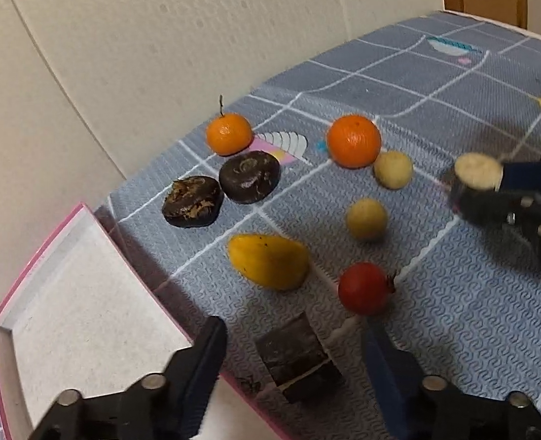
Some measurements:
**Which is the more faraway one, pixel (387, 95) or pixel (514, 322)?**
pixel (387, 95)

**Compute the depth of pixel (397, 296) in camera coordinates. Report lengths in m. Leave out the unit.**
0.145

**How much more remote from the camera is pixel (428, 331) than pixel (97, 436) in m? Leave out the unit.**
0.069

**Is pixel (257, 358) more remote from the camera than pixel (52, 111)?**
No.

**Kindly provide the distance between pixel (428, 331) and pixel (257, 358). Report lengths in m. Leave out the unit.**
0.089

